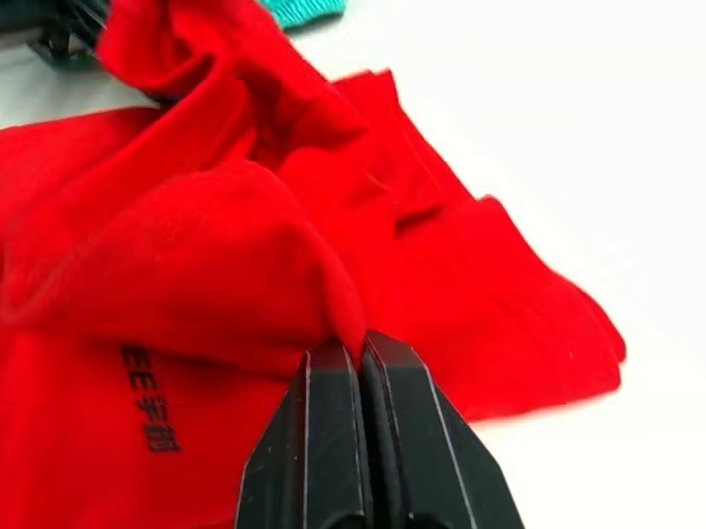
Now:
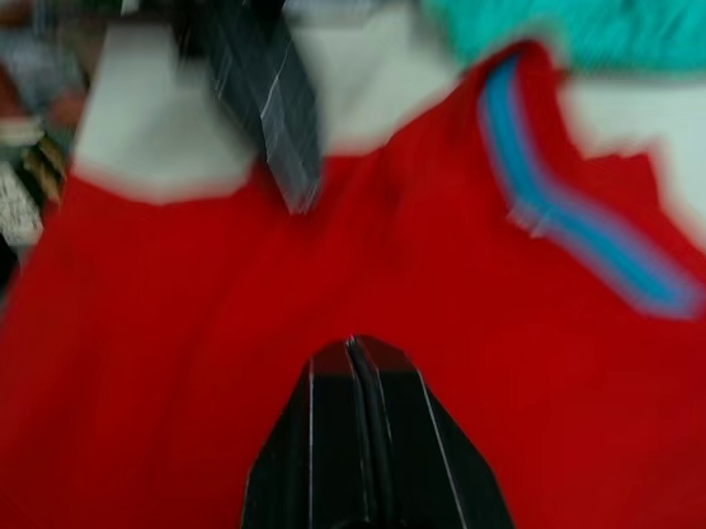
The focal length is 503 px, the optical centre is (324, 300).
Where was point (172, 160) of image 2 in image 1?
out of view
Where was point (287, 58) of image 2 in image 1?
out of view
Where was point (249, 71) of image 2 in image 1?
out of view
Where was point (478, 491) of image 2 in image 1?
on the gripper
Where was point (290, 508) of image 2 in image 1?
on the gripper
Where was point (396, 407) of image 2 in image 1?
on the gripper
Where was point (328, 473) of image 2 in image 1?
on the gripper
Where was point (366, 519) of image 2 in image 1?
on the gripper
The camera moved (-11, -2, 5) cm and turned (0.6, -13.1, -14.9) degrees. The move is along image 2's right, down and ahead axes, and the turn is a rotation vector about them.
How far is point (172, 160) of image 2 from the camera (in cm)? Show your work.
Same point in image 1: out of view, so can't triangulate
Depth ≈ 22.0 cm
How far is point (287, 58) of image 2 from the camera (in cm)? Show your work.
Same point in image 1: out of view, so can't triangulate
Depth ≈ 16.1 cm
